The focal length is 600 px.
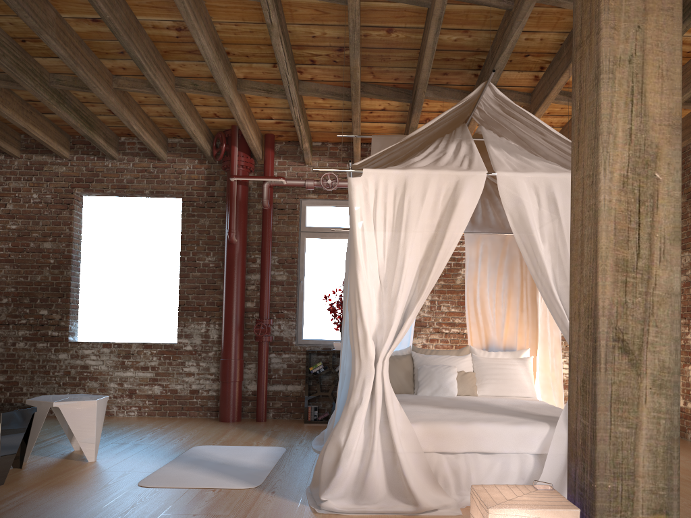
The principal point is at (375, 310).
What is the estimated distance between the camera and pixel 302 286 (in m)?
7.28

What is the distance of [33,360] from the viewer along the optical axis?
7.10m

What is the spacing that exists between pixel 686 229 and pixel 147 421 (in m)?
6.28

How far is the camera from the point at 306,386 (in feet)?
22.5

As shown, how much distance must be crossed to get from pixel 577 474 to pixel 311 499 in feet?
6.75

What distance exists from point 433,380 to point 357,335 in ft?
6.24

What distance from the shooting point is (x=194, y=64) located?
5399mm

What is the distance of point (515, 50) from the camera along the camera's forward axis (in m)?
5.05

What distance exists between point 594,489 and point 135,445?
14.8 ft

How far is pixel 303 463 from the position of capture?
482 cm

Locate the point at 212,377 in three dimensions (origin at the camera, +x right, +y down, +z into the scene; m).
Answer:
(-1.94, 0.80, 7.14)

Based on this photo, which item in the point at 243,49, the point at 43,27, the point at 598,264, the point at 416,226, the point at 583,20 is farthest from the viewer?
the point at 243,49

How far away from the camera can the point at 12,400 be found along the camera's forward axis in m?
7.08

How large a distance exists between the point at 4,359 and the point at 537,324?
6.18 metres

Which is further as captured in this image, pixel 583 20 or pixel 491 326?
pixel 491 326

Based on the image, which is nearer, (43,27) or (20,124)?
(43,27)

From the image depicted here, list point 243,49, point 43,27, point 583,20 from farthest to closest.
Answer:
point 243,49
point 43,27
point 583,20

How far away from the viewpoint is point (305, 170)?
7.25 meters

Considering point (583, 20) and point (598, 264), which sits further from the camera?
point (583, 20)

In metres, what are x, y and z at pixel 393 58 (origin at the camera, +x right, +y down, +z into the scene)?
(0.15, -2.22, 5.23)

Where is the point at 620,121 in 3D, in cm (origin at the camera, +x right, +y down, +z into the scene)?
(84, -65, 204)

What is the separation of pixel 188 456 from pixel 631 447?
3.88 metres

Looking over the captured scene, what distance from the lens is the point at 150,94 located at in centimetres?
604
